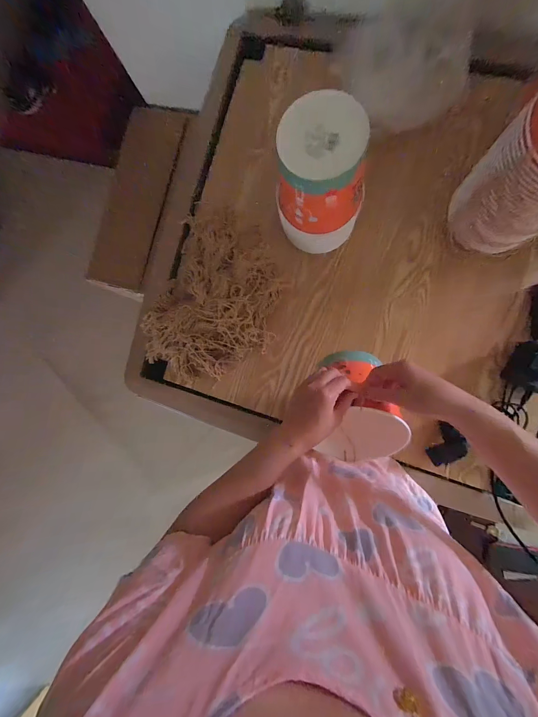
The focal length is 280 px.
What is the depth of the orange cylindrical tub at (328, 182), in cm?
49.6
